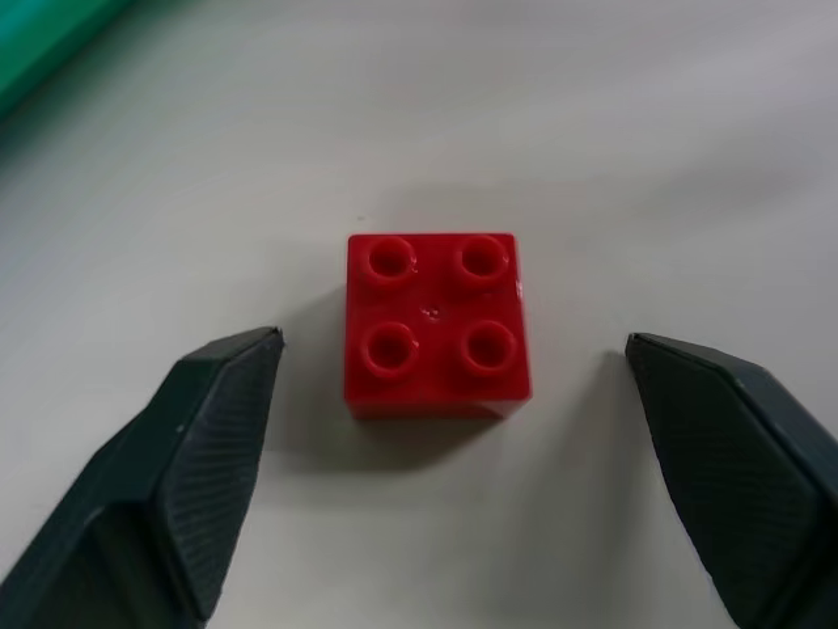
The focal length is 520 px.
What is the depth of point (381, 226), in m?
0.120
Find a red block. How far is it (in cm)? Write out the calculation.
Position in the image: (435, 326)
Edge pixels: (346, 326), (524, 326)
Span in the image = 524 − 346 = 178 px
Real span ≈ 3.1 cm
Distance from the camera = focal length × real span / span in the image = 520 × 3.1 / 178 = 9.1 cm
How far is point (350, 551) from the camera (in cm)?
9.5
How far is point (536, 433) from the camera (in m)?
0.103
